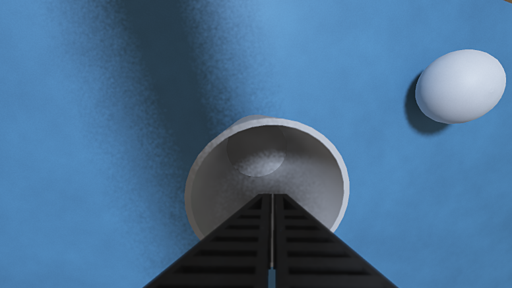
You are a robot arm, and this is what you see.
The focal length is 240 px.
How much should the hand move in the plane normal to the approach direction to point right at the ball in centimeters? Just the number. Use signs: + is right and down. +13.2, -2.6
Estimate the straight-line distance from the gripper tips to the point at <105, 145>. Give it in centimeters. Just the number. 17.2
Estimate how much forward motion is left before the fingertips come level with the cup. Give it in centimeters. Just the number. 10.7
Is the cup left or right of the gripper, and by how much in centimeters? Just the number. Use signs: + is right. -0.6
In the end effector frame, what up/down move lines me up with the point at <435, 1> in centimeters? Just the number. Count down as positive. -8.0
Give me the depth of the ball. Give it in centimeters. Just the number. 16.8
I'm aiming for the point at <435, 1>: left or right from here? right
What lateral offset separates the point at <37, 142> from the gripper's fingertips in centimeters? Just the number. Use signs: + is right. -18.7
